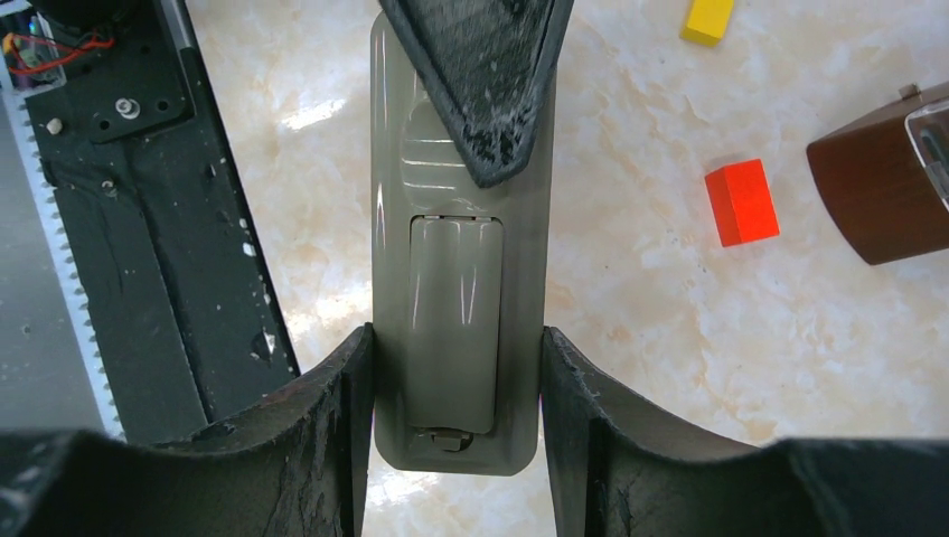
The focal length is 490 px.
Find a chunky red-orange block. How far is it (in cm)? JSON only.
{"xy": [743, 201], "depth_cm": 29.9}
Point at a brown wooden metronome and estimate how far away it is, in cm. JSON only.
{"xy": [880, 179], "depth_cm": 28.4}
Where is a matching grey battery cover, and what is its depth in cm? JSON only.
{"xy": [453, 326], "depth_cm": 12.5}
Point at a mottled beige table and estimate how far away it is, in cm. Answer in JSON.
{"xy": [695, 358], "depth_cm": 32.1}
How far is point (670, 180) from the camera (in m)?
0.326
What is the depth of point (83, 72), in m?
0.318
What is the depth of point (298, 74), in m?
0.328
